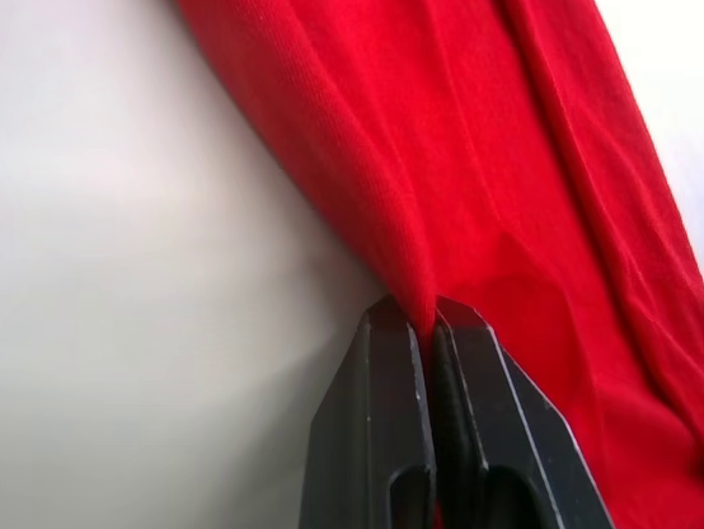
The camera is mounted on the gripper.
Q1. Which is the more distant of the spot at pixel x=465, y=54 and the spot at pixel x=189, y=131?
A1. The spot at pixel x=465, y=54

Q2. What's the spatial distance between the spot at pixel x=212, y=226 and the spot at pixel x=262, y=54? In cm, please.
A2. ~3.0 cm

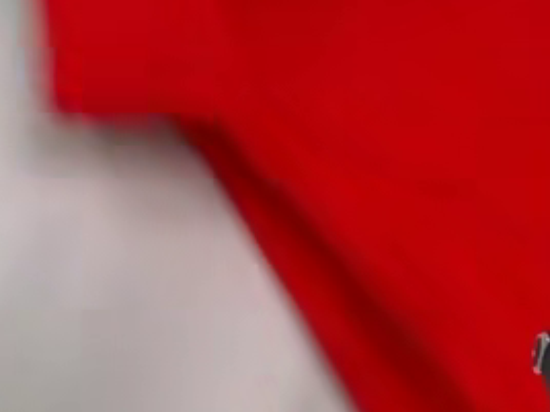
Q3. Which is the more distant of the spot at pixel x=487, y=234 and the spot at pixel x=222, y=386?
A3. The spot at pixel x=487, y=234

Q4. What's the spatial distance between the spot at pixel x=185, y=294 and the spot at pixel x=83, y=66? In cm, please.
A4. ~6.0 cm

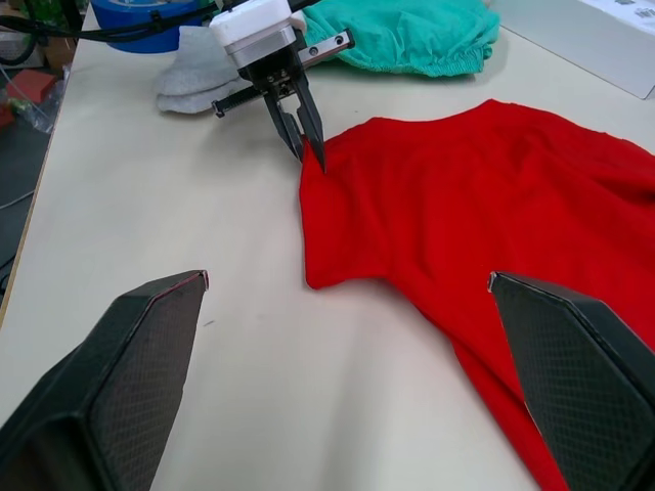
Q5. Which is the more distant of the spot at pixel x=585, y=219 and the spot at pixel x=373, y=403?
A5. The spot at pixel x=585, y=219

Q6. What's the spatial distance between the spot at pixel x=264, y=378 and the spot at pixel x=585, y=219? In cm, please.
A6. ~25.8 cm

